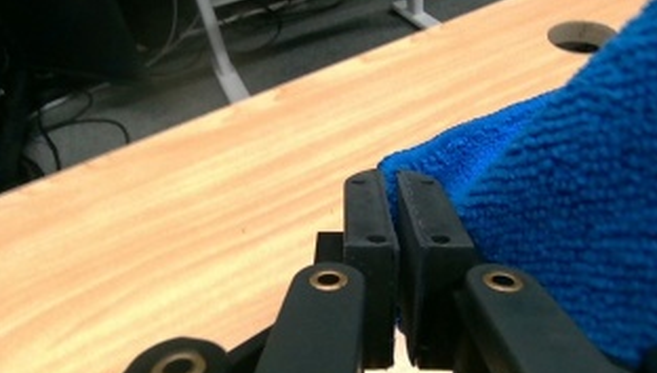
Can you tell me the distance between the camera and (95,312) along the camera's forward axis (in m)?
0.222

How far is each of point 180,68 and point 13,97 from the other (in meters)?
0.524

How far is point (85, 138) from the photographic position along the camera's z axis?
4.776ft

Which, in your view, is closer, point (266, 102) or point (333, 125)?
point (333, 125)

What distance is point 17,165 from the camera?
50.86 inches

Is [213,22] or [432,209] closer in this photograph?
[432,209]

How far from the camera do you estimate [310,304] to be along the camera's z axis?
6.6 centimetres

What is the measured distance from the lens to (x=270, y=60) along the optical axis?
1.636 meters

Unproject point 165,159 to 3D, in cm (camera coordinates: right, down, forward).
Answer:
(-10.4, -1.8, 29.7)

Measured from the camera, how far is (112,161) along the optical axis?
0.993ft

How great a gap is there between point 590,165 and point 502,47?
0.287 meters

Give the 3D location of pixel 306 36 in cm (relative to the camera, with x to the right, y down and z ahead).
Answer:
(-8.1, -56.3, 172.0)

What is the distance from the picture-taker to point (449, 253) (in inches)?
2.99

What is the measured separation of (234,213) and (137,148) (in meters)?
0.101

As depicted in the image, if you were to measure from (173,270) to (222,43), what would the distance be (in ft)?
4.474

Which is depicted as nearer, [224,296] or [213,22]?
[224,296]

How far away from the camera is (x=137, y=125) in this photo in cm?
147.0

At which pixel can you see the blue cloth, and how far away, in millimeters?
(636, 207), 89 millimeters
